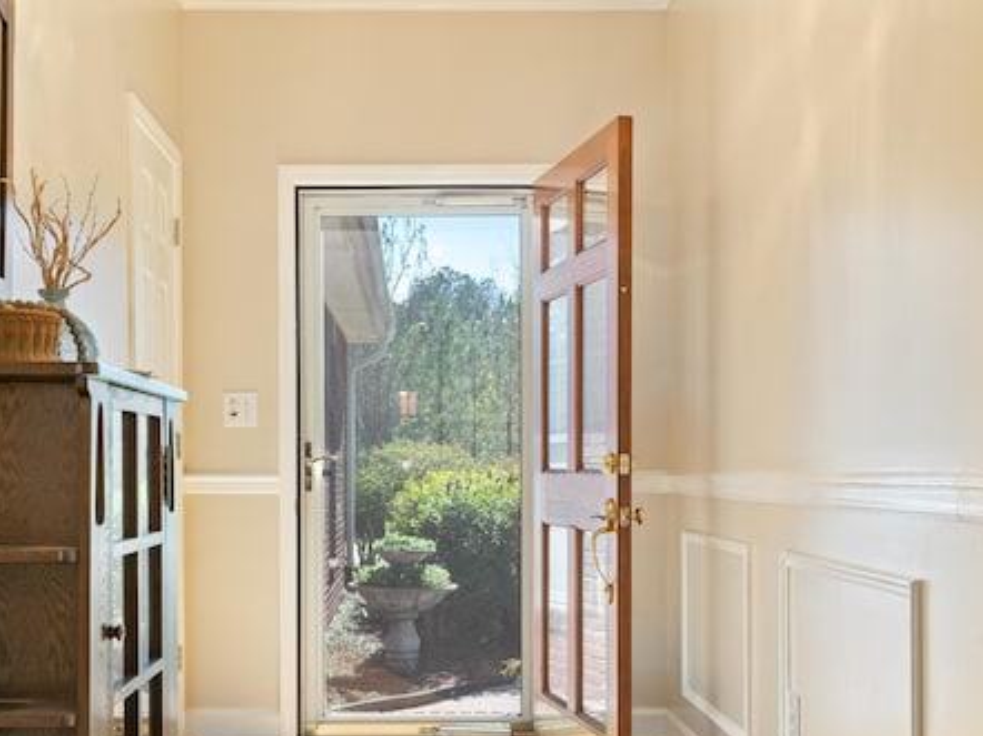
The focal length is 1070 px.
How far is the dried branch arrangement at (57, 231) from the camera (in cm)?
245.4
